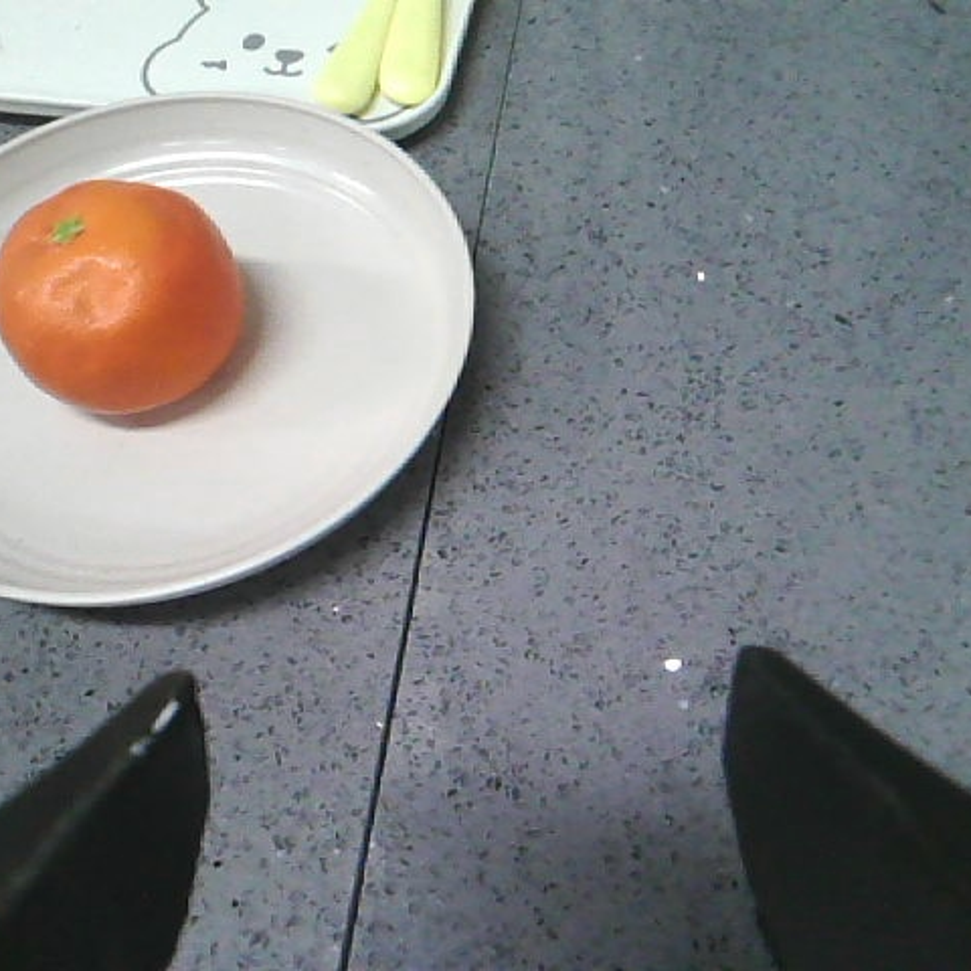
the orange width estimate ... 3 inches.
